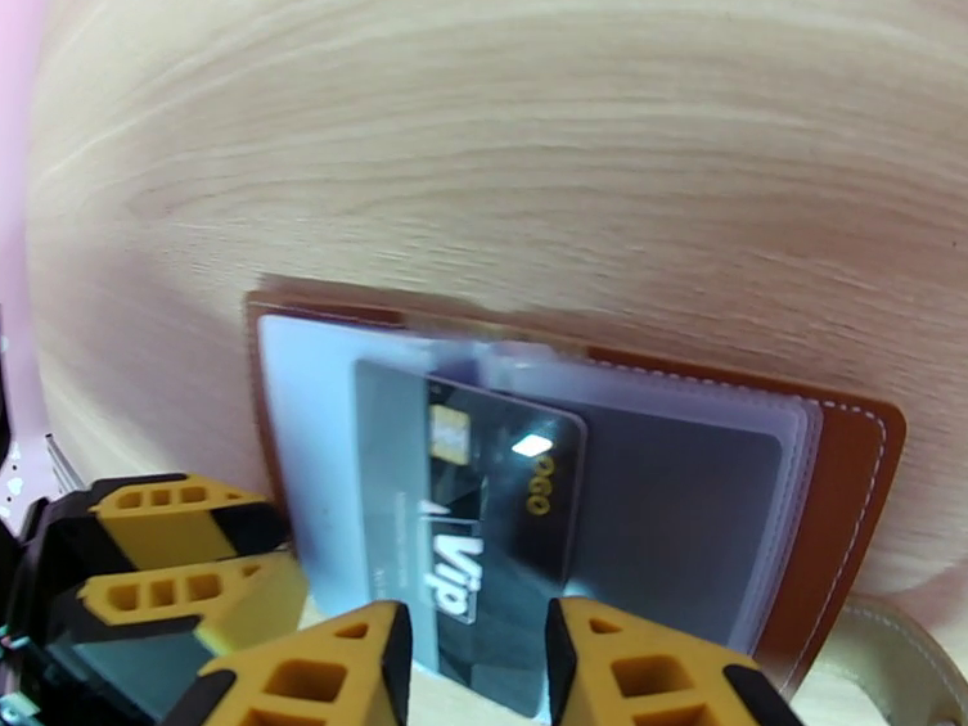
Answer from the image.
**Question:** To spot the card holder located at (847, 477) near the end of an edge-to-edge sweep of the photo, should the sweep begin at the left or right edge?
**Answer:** left

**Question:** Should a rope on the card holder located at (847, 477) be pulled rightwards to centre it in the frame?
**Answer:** no

